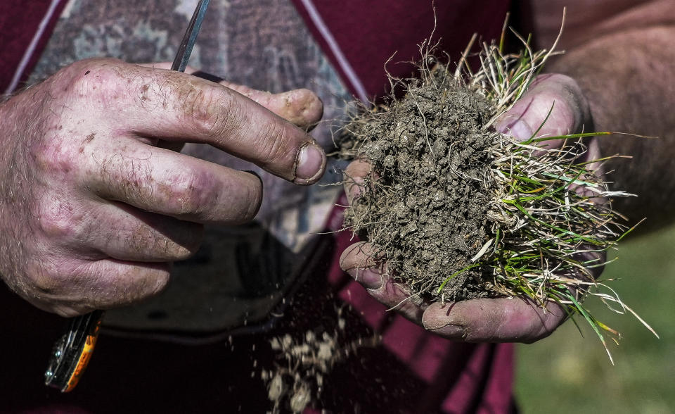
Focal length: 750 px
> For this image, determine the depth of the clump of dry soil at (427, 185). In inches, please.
12.8 inches.
